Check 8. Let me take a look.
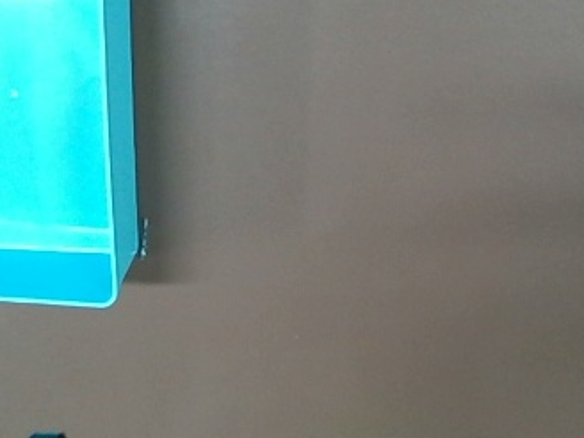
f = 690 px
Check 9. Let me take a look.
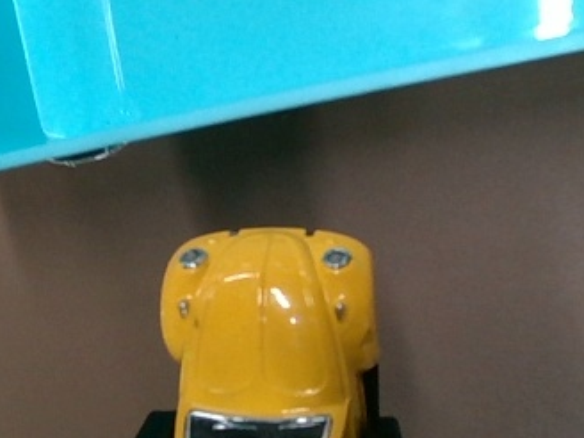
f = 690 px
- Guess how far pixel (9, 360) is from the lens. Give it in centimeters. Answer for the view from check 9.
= 31.1
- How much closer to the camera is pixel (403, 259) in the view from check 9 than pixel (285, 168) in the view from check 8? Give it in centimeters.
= 38.6
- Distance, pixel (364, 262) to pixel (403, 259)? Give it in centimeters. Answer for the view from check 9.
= 11.3
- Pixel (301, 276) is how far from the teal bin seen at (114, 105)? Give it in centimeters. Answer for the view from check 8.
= 23.9
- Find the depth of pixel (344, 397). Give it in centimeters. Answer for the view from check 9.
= 13.8
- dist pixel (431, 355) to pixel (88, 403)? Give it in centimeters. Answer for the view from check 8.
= 36.2
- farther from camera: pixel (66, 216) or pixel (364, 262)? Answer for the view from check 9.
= pixel (66, 216)
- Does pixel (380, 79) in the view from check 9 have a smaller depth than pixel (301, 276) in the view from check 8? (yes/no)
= Yes.
